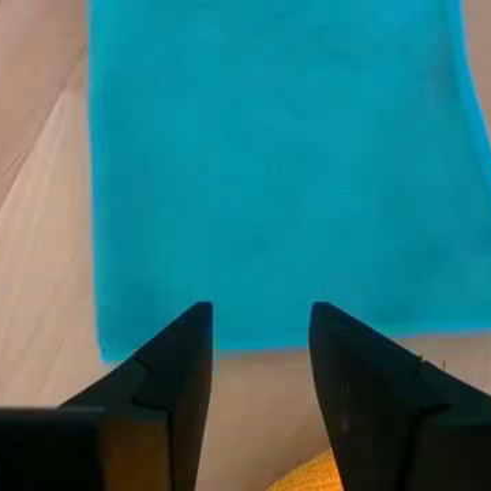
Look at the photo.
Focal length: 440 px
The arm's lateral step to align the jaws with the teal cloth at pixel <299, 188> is 1.8 centimeters to the right.
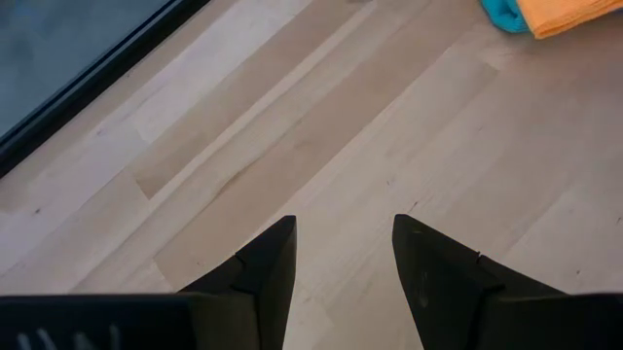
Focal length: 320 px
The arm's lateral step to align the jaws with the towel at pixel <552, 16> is 16.7 centimeters to the right.
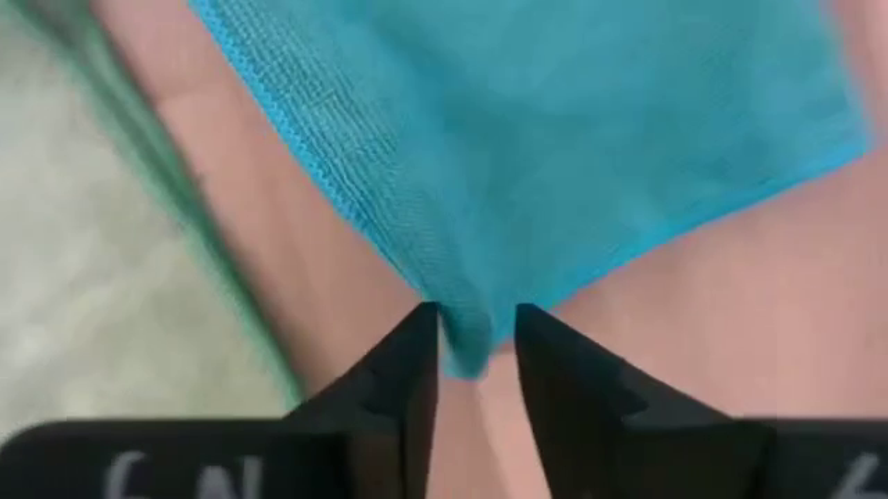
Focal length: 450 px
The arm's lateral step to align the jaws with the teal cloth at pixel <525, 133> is 1.4 centimeters to the right.
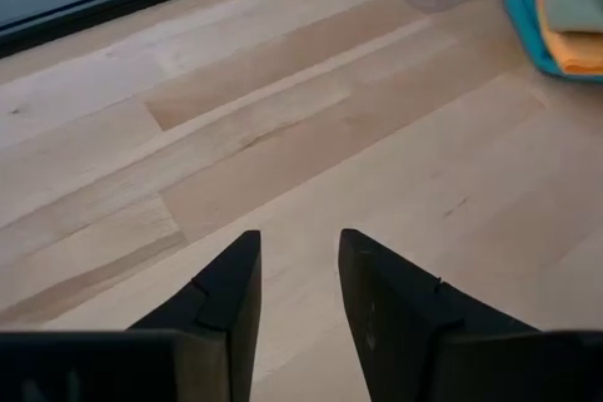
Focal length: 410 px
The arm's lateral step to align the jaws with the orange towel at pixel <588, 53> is 26.5 centimeters to the right.
